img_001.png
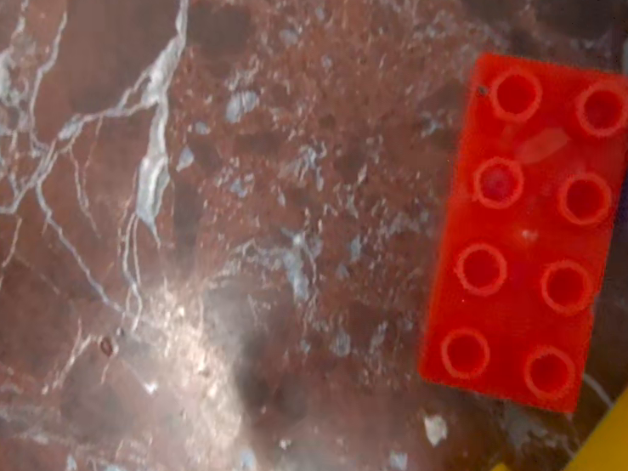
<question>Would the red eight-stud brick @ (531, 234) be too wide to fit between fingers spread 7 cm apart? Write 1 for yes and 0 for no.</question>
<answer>0</answer>
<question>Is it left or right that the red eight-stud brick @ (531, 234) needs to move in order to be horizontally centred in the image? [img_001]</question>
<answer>left</answer>
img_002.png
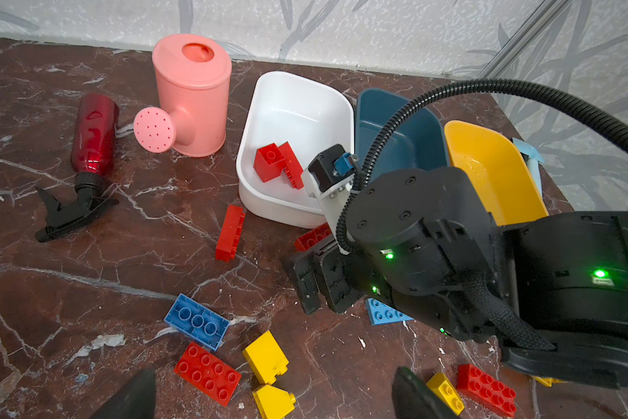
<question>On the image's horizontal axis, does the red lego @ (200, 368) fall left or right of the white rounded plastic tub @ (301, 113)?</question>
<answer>left</answer>
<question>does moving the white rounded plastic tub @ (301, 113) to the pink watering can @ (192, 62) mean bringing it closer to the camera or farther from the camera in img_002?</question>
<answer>closer</answer>
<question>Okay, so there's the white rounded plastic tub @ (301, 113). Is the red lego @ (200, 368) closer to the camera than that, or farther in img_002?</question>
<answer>closer</answer>
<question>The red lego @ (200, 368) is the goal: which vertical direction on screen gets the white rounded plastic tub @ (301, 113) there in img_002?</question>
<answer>down</answer>
